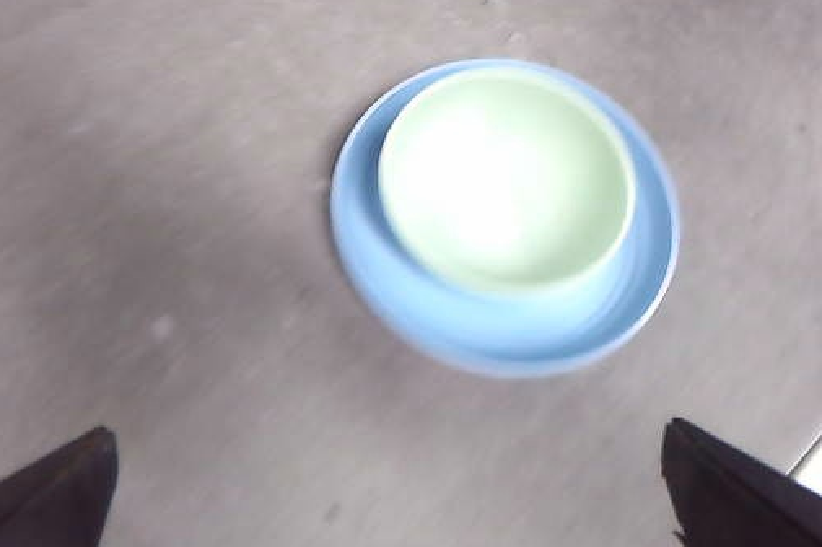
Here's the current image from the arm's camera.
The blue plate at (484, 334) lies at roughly 41.5 centimetres from the camera.
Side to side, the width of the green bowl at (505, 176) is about 14.1 centimetres.
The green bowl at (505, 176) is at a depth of 45.8 centimetres.
